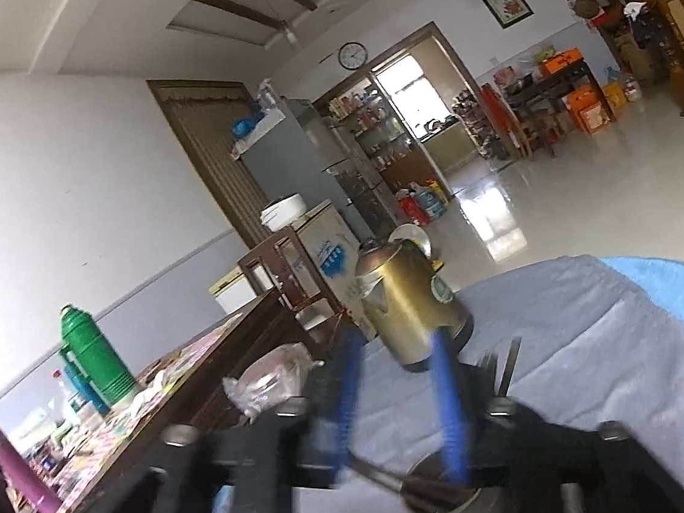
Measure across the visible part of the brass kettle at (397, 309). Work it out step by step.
True size: about 13.3 cm
Edges: (375, 327), (440, 277)
Size in pixels = sqrt((440 - 375)^2 + (327 - 277)^2) = 82 px
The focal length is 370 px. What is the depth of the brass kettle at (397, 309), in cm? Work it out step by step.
Distance from the camera = focal length * true size / size in pixels = 370 * 13.3 / 82 = 60.0 cm
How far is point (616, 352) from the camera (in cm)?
36.6
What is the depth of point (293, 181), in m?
2.980
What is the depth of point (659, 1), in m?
1.738
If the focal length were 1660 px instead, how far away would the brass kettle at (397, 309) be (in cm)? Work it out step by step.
Distance from the camera = focal length * true size / size in pixels = 1660 * 13.3 / 82 = 269.2 cm
